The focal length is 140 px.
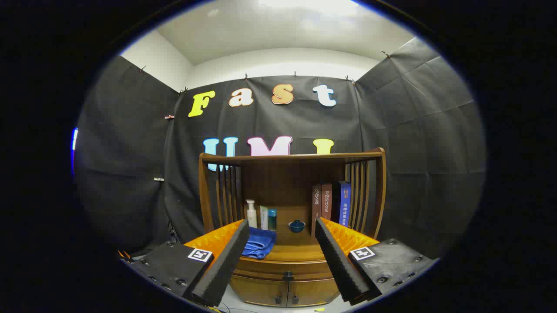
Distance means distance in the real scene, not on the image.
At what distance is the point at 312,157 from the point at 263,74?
4.790ft

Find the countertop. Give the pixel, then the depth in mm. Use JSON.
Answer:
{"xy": [296, 249], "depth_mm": 419}

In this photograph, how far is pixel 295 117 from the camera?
44.69 inches

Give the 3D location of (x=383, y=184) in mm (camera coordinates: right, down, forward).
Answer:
(290, 73, 327)

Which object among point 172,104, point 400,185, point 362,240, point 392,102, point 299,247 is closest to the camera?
point 362,240

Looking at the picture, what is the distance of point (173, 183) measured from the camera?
1.01 meters

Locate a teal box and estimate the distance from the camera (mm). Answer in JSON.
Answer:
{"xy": [271, 219], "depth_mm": 578}

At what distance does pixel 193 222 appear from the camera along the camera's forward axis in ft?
3.31

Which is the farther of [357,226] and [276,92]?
[276,92]

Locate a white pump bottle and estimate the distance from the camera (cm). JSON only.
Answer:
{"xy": [251, 214], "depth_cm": 58.5}

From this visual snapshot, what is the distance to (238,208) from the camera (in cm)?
63.7

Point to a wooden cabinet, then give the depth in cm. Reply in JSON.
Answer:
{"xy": [286, 204], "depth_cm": 68.5}

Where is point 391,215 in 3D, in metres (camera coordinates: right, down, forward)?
(0.759, 0.420, 0.693)

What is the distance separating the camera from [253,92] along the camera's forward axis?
1.19m

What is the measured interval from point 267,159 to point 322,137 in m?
0.83

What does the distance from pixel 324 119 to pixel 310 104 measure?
0.679ft

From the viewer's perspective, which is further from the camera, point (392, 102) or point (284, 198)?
point (392, 102)

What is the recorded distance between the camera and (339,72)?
4.208 feet

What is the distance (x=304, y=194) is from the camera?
0.68 meters

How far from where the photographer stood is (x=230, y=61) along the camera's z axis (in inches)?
53.11

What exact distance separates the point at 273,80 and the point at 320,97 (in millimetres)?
525

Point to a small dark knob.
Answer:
[288,274]

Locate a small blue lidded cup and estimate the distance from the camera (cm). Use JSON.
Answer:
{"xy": [297, 225], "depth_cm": 56.3}
